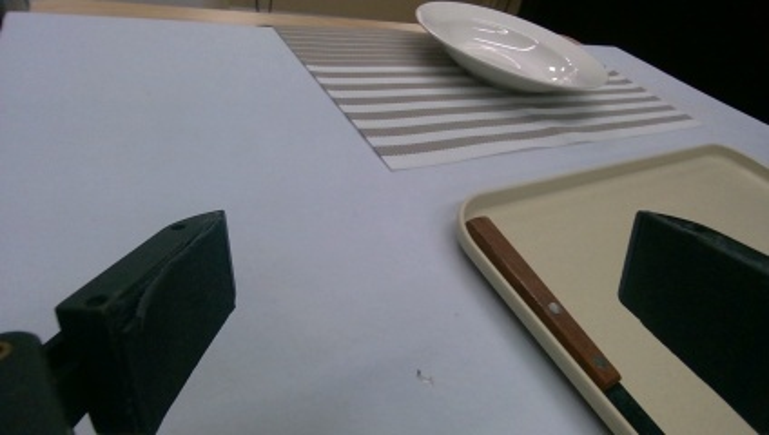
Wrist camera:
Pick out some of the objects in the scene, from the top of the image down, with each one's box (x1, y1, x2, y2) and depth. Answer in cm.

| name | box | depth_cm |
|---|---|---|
| white plate | [415, 2, 608, 92] | 47.4 |
| striped placemat | [276, 27, 698, 170] | 33.1 |
| beige tray | [457, 145, 769, 435] | 24.8 |

